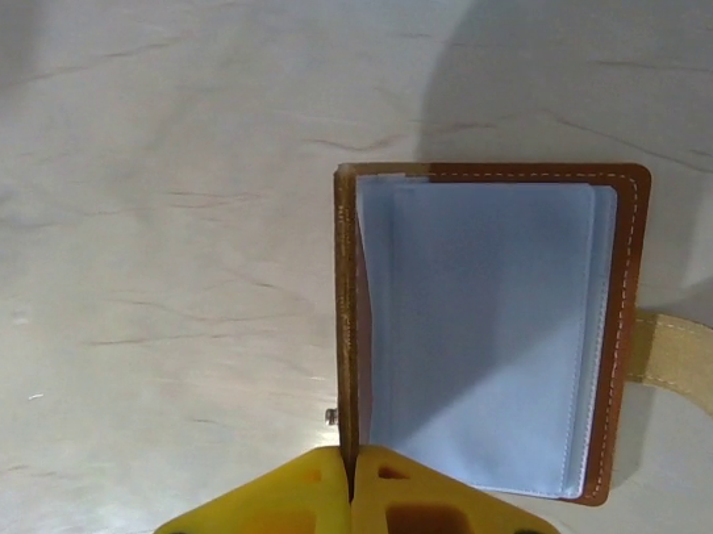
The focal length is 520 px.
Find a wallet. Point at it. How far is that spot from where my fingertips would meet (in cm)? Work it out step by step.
Where the fingertips would meet: at (350, 478), depth ≈ 9.3 cm
Wallet: at (490, 353), depth ≈ 15.4 cm
Forward = object depth − fingertip depth = 15.4 − 9.3 = 6.1 cm
Right of the fingertips ≈ 4.3 cm
Down from the fingertips ≈ -1.4 cm
Total distance = √(forward² + right² + down²) = √(6.1² + 4.3² + (-1.4)²) = 7.6 cm
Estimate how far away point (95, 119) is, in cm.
18.0
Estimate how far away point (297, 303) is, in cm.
17.5
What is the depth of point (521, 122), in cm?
14.6
